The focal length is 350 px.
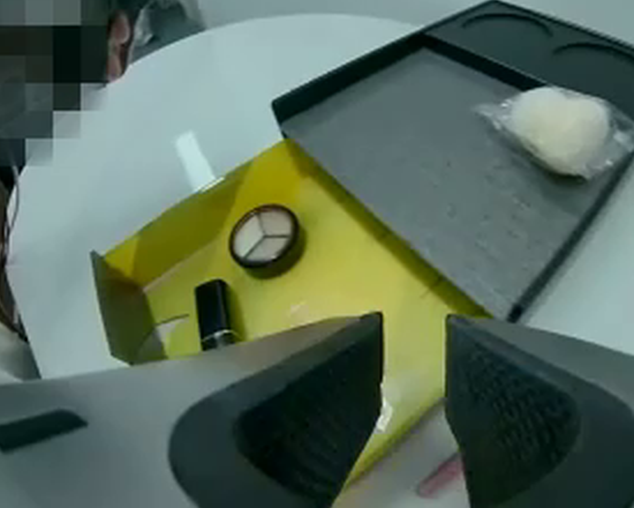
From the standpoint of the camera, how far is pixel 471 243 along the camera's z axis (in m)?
0.153

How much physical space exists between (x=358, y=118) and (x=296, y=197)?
8.2 centimetres

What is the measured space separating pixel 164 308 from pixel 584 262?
0.287m

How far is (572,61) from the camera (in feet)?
0.591

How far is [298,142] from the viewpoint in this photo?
22.5 cm

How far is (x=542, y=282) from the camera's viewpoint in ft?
0.394

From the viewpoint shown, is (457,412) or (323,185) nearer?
(457,412)

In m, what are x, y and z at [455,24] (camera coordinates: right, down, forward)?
(0.113, -0.197, 0.241)

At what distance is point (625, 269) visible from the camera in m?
0.175

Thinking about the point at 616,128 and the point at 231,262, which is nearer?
the point at 616,128

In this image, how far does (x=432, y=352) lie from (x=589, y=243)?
0.130 meters

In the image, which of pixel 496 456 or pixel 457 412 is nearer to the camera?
pixel 496 456

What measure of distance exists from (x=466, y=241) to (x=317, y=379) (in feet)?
0.328

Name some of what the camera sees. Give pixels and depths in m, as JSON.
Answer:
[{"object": "round compact", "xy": [263, 238], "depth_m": 0.243}]

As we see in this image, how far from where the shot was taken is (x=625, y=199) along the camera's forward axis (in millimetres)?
195

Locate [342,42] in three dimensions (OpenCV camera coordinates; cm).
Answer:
(2.2, -28.1, 41.6)

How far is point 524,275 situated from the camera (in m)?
0.136

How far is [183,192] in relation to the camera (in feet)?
1.070
